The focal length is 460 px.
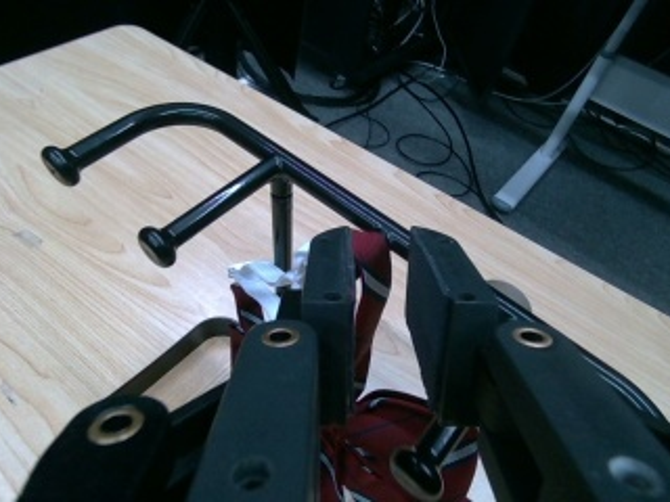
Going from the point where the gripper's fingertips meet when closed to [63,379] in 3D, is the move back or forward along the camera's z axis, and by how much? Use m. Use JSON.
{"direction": "forward", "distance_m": 0.170}

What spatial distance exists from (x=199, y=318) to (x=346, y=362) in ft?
0.86

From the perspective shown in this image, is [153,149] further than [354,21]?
No

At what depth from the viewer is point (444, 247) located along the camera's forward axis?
0.318 ft

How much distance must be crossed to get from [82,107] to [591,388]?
512 mm

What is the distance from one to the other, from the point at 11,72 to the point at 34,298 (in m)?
0.30

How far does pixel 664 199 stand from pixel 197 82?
5.277ft

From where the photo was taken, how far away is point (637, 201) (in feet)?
4.83

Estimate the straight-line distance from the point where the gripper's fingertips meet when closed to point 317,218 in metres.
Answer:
0.29

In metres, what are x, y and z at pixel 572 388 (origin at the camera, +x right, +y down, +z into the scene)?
(0.032, 0.018, 0.060)

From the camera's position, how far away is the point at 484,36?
1.45 m

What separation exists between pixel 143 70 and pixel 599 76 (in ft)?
4.28

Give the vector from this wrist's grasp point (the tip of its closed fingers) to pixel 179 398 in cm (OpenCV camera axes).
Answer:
(-10.4, 8.0, 16.1)

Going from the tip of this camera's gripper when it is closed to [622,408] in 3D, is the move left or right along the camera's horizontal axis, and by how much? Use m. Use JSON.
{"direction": "right", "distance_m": 0.026}

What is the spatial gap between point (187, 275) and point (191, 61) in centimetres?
30.9

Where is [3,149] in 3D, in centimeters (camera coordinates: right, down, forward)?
(-29.4, -9.0, 40.3)

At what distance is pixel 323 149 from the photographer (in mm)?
454

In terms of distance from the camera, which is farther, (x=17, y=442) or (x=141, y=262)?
(x=141, y=262)

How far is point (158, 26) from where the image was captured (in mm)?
1264

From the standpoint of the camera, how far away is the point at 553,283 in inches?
14.87

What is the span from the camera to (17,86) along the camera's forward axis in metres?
0.46

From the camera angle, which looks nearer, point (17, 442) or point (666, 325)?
point (17, 442)

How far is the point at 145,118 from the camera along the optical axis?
0.15 metres

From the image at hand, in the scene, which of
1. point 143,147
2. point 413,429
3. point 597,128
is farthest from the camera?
point 597,128

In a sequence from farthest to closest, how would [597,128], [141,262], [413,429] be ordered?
[597,128]
[141,262]
[413,429]

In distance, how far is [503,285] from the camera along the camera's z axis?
0.37 meters

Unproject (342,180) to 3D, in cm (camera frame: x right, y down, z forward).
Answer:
(0.7, -6.6, 42.8)
